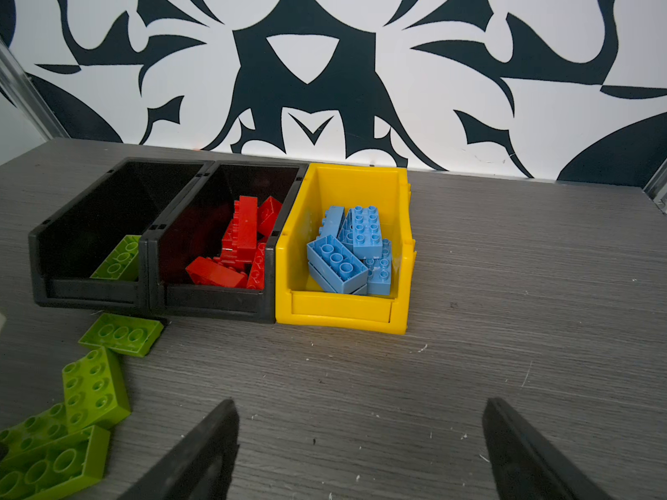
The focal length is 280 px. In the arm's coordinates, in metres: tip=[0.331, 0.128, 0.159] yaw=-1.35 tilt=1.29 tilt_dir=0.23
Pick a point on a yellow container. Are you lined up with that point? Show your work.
Yellow container: pixel (346, 186)
Where the gripper would land, going straight down: (373, 495)
Error right in the picture ≈ -0.022 m
Error up in the picture ≈ 0.272 m
Picture right, in the arm's axes = (cos(yaw), sin(yaw)) = (cos(-1.35), sin(-1.35)) = (0.219, -0.976)
Picture up, in the arm's axes = (-sin(yaw), cos(yaw)) = (0.976, 0.219)
Move = error right × picture right + error up × picture up = -0.022 × (0.219, -0.976) + 0.272 × (0.976, 0.219) = (0.261, 0.081) m
Goal = tip + move = (0.331, 0.128) + (0.261, 0.081) = (0.592, 0.209) m
Length of the move = √(0.261² + 0.081²) = 0.273 m
Lined up (within 0.02 m)? 0.273 ≥ 0.02, so no
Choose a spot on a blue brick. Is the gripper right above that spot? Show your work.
Blue brick: pixel (332, 259)
Where the gripper would land, going straight down: (373, 495)
Error right in the picture ≈ -0.033 m
Error up in the picture ≈ 0.166 m
Picture right, in the arm's axes = (cos(yaw), sin(yaw)) = (cos(-1.35), sin(-1.35)) = (0.219, -0.976)
Picture up, in the arm's axes = (-sin(yaw), cos(yaw)) = (0.976, 0.219)
Move = error right × picture right + error up × picture up = -0.033 × (0.219, -0.976) + 0.166 × (0.976, 0.219) = (0.155, 0.069) m
Goal = tip + move = (0.331, 0.128) + (0.155, 0.069) = (0.486, 0.197) m
Length of the move = √(0.155² + 0.069²) = 0.170 m
Lined up (within 0.02 m)? 0.170 ≥ 0.02, so no
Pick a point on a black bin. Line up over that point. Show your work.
Black bin: pixel (187, 235)
Where the gripper would land, going straight down: (373, 495)
Error right in the picture ≈ -0.183 m
Error up in the picture ≈ 0.192 m
Picture right, in the arm's axes = (cos(yaw), sin(yaw)) = (cos(-1.35), sin(-1.35)) = (0.219, -0.976)
Picture up, in the arm's axes = (-sin(yaw), cos(yaw)) = (0.976, 0.219)
Move = error right × picture right + error up × picture up = -0.183 × (0.219, -0.976) + 0.192 × (0.976, 0.219) = (0.147, 0.221) m
Goal = tip + move = (0.331, 0.128) + (0.147, 0.221) = (0.478, 0.349) m
Length of the move = √(0.147² + 0.221²) = 0.265 m
Already lined up (within 0.02 m)? 0.265 ≥ 0.02, so no
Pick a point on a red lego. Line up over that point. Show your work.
Red lego: pixel (271, 202)
Where the gripper would land, going straight down: (373, 495)
Error right in the picture ≈ -0.108 m
Error up in the picture ≈ 0.244 m
Picture right, in the arm's axes = (cos(yaw), sin(yaw)) = (cos(-1.35), sin(-1.35)) = (0.219, -0.976)
Picture up, in the arm's axes = (-sin(yaw), cos(yaw)) = (0.976, 0.219)
Move = error right × picture right + error up × picture up = -0.108 × (0.219, -0.976) + 0.244 × (0.976, 0.219) = (0.214, 0.159) m
Goal = tip + move = (0.331, 0.128) + (0.214, 0.159) = (0.545, 0.287) m
Length of the move = √(0.214² + 0.159²) = 0.267 m
Already lined up (within 0.02 m)? 0.267 ≥ 0.02, so no
